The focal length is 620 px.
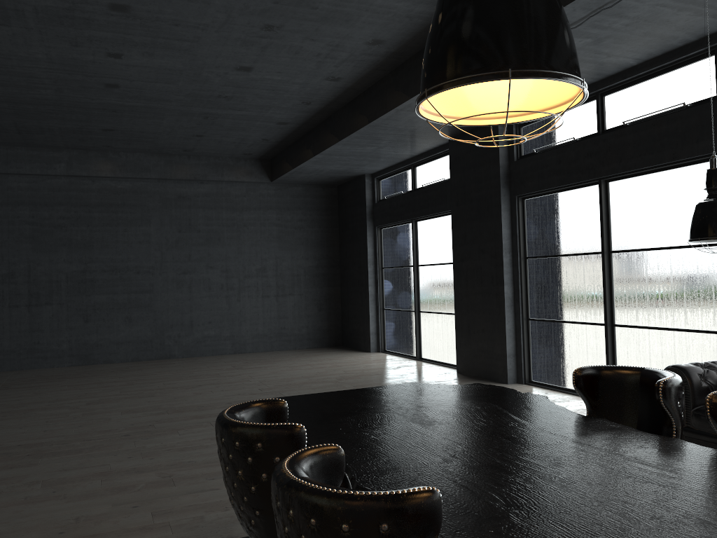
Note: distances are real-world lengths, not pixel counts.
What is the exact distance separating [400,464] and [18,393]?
29.8ft

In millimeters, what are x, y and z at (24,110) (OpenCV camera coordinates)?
(-5181, -2360, 9622)

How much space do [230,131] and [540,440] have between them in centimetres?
999

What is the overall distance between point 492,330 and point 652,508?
25.0ft

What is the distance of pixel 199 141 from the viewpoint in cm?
1209

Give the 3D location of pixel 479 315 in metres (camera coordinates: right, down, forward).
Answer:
(1.84, 0.80, 9.45)

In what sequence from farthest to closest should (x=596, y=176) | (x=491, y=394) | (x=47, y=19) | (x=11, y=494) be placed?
(x=596, y=176), (x=47, y=19), (x=11, y=494), (x=491, y=394)

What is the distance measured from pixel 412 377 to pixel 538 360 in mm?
2006

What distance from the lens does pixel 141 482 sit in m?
4.91

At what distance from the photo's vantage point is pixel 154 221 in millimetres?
13140

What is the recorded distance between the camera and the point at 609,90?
732cm

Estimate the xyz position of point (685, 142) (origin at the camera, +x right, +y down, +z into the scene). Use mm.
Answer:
(3327, -1223, 6324)

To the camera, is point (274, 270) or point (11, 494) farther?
point (274, 270)

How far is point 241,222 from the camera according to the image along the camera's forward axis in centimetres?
1387

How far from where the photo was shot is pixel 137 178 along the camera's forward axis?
13.0 meters

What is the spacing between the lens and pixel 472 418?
2.72 meters

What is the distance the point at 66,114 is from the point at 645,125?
847 centimetres

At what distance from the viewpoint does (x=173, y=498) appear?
451 cm

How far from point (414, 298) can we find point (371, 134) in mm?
3489

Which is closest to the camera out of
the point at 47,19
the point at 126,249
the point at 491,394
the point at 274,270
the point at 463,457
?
the point at 463,457

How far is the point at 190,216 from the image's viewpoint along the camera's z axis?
13.4 meters

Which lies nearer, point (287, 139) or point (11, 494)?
point (11, 494)

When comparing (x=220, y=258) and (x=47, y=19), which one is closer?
(x=47, y=19)
